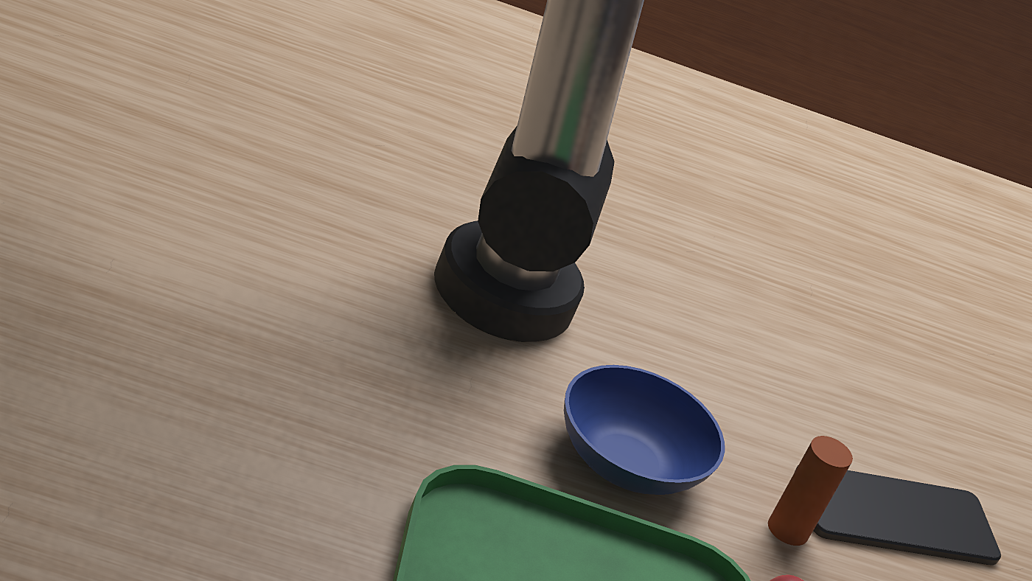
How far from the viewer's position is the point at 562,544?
161.3 cm

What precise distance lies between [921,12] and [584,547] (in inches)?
115.38

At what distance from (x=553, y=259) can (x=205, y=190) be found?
0.932ft

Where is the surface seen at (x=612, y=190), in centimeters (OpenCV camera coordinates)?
(8.4, -8.7, 200.4)

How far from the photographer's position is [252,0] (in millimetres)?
2052

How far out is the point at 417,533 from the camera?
1.57m

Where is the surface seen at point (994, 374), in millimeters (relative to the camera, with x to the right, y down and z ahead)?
(410, 72, 1978)

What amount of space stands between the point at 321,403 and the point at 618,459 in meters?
0.23

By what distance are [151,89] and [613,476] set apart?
0.53 meters

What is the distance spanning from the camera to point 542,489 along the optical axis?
162.9cm

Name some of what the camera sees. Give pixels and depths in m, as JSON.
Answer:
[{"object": "cylinder", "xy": [810, 490], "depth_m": 1.673}]

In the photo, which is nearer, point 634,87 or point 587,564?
point 587,564

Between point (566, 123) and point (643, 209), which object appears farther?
point (643, 209)

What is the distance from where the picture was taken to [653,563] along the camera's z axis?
1.63 metres

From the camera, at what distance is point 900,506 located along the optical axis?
1771 millimetres

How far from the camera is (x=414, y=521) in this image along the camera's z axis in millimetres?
1557

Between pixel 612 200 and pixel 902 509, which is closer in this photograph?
pixel 902 509

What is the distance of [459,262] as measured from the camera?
1.78 m
